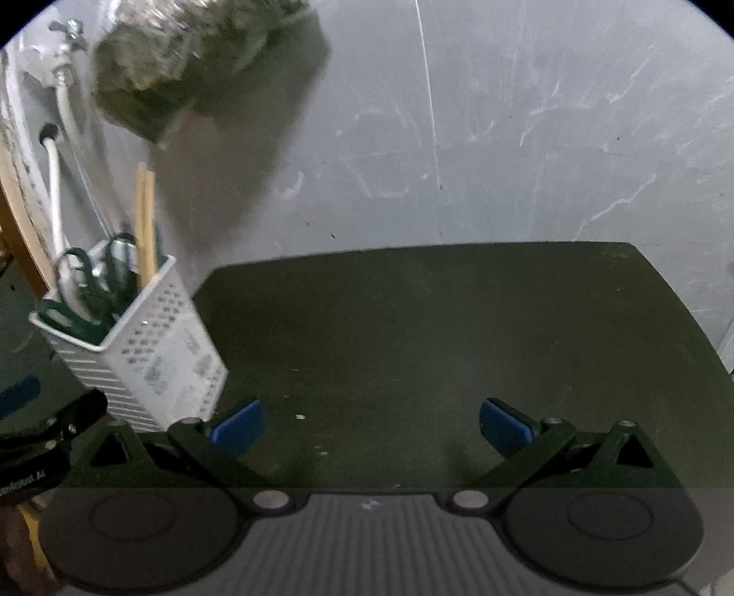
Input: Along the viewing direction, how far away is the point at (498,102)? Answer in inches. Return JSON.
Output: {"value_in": 13.3}
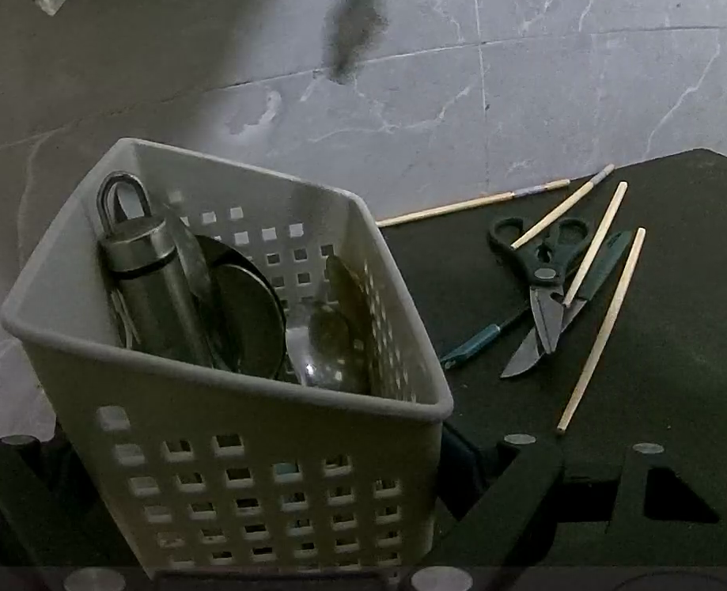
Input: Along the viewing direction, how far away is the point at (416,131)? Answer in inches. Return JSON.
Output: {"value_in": 18.7}
